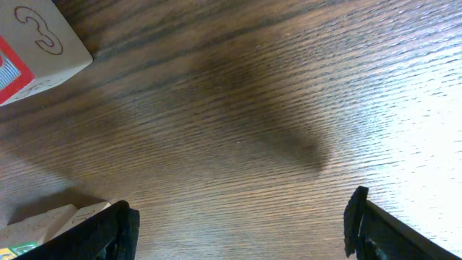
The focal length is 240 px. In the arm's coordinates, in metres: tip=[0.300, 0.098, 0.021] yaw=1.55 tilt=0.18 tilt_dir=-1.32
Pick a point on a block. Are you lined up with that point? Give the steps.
Block: pixel (45, 55)
Where the gripper would land: (239, 168)
Gap right in the picture ≈ -0.074 m
Gap up in the picture ≈ 0.058 m
Picture right, in the arm's axes = (cos(yaw), sin(yaw)) = (cos(1.55), sin(1.55)) = (0.021, 1.000)
Picture up, in the arm's axes = (-sin(yaw), cos(yaw)) = (-1.000, 0.021)
Move = gap right × picture right + gap up × picture up = -0.074 × (0.021, 1.000) + 0.058 × (-1.000, 0.021) = (-0.060, -0.073) m
Target = tip + move = (0.300, 0.098) + (-0.060, -0.073) = (0.240, 0.025) m
Distance to move = √((-0.060)² + (-0.073)²) = 0.094 m
Lined up (within 0.02 m)? 0.094 ≥ 0.02, so no
